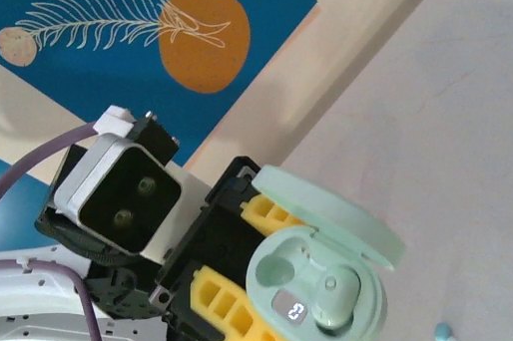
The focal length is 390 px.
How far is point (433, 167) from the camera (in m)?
0.52
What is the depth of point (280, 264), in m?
0.16
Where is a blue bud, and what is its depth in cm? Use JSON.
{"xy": [443, 334], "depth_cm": 40.6}
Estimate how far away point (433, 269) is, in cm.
45.8
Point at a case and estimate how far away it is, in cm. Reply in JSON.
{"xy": [316, 287], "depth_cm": 14.2}
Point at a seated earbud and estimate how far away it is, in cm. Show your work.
Location: (340, 295)
Endpoints: (327, 330), (344, 267)
Size in the image = sqrt((344 - 327)^2 + (330 - 267)^2) = 65 px
Physical size: about 2.3 cm
Depth = focal length * physical size / size in the image = 390 * 2.3 / 65 = 13.8 cm
